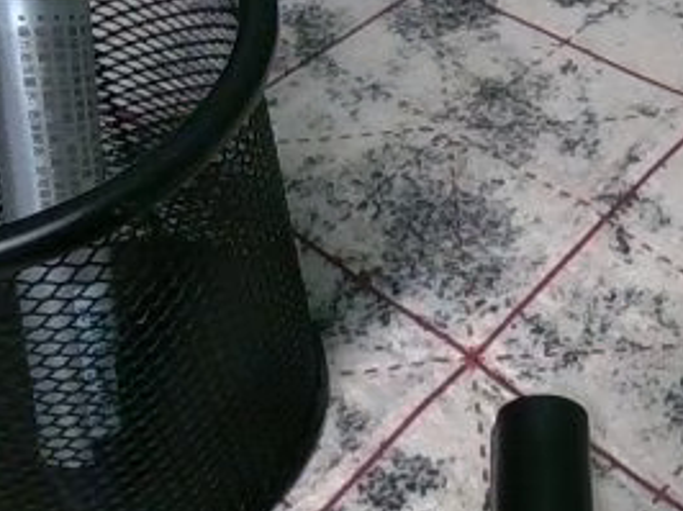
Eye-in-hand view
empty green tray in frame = no
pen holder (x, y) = (145, 355)
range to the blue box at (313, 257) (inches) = not in the image
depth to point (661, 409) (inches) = 8
